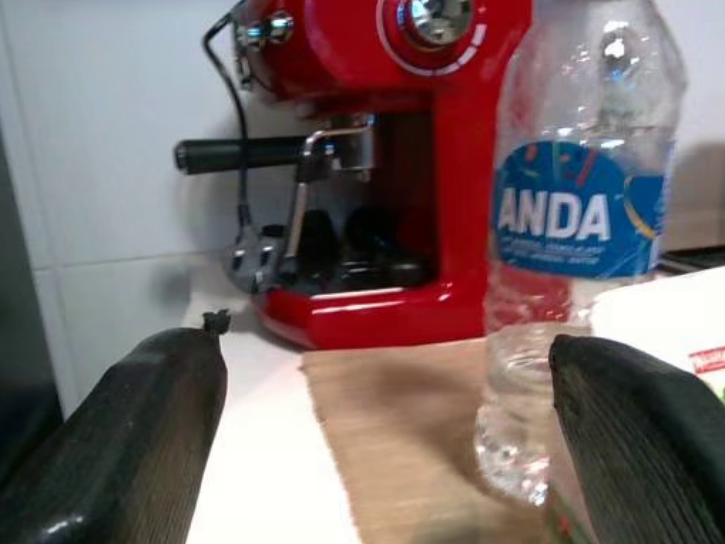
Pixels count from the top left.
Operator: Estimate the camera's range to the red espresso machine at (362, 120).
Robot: 17.5 inches
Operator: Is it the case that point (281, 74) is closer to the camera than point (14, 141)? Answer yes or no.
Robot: yes
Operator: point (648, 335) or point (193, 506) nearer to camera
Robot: point (193, 506)
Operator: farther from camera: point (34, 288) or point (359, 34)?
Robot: point (34, 288)
